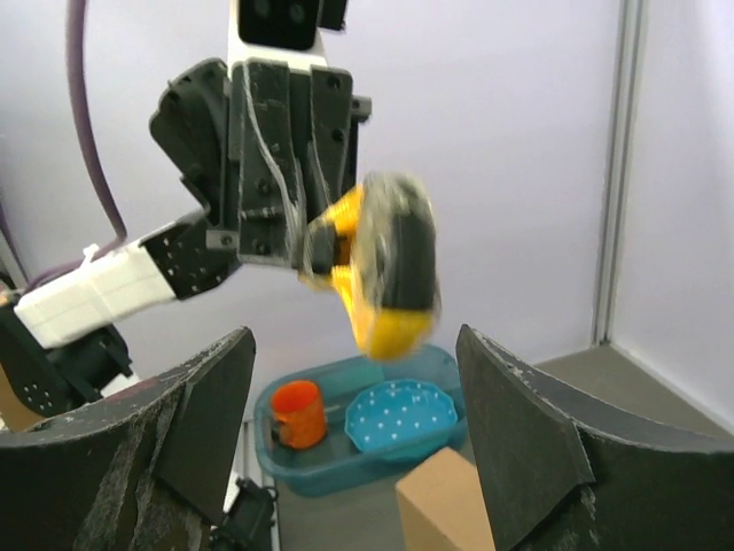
[request] Is the fingertip distance to the box located at x=439, y=496 shorter than 600 millimetres? Write 1 for yes and 0 for no.
[reply] 1
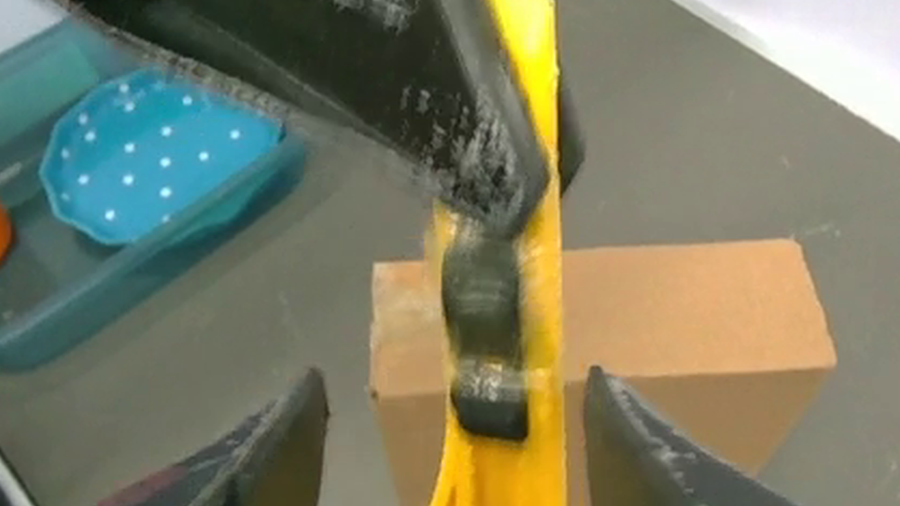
[request] Is the fingertip distance to the box located at x=713, y=328 shorter than 100 millimetres? Write 1 for yes and 0 for no.
[reply] 0
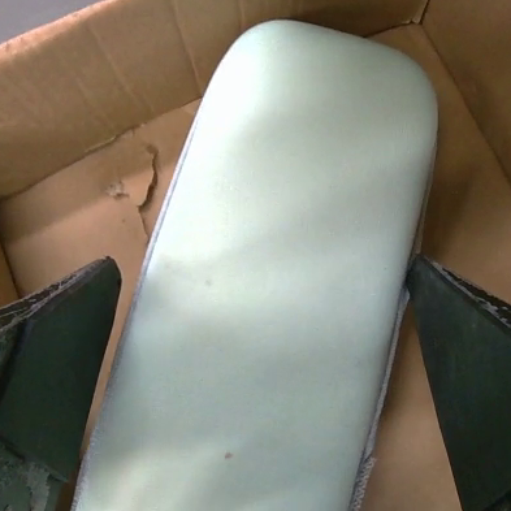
[request] Is the fingertip distance to the box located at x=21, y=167 shorter than 38 millimetres? Write 1 for yes and 0 for no.
[reply] 0
